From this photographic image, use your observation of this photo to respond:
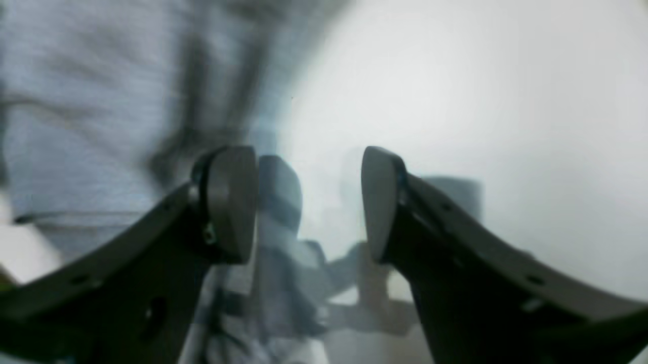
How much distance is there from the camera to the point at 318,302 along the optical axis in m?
0.14

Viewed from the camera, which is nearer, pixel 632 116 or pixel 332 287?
pixel 632 116

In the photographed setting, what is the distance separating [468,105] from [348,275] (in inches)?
3.71

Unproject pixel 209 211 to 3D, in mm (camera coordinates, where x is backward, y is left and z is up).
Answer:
(-81, 34, -9)

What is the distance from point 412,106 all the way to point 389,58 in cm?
2.3

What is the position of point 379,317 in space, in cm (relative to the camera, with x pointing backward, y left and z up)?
(-13.6, -2.7, -6.6)

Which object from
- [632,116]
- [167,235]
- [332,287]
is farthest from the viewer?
[332,287]

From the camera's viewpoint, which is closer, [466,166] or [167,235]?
[167,235]

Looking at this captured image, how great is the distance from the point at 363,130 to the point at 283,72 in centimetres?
4.9

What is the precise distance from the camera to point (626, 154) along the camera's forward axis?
0.10 meters

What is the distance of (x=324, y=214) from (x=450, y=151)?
64 mm

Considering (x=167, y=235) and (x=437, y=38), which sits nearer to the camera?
(x=167, y=235)

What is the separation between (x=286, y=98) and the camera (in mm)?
137

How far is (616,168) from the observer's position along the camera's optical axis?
99 mm

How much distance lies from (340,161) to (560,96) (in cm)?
8.8

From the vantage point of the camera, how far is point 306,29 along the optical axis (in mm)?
129

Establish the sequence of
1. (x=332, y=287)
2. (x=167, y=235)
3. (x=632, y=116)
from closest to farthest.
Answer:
(x=167, y=235), (x=632, y=116), (x=332, y=287)

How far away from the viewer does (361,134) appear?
12.8cm

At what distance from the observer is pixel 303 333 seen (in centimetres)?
14.8

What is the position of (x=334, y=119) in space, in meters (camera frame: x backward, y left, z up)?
(-0.131, -0.005, 0.030)

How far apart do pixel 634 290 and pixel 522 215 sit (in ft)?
0.15

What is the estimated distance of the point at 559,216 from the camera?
0.11m

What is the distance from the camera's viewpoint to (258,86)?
13.8 centimetres
